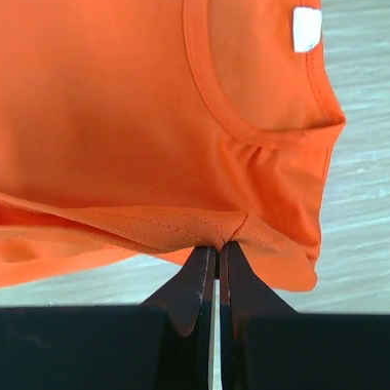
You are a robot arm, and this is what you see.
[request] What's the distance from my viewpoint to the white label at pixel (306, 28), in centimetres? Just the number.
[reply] 25.6
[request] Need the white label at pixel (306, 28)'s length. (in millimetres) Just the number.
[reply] 27
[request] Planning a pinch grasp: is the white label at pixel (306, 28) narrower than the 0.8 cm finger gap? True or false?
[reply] false
